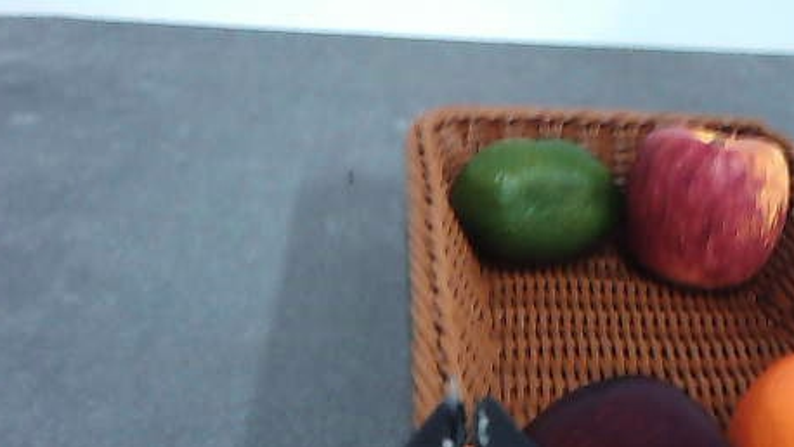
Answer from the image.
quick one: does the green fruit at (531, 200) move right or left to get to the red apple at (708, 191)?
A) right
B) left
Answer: A) right
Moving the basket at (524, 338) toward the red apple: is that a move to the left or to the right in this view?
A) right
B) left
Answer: A) right
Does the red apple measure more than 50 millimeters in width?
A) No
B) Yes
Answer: B) Yes
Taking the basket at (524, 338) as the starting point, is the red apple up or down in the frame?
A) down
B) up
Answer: B) up
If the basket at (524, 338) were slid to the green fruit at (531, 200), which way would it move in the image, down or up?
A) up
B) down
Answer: A) up
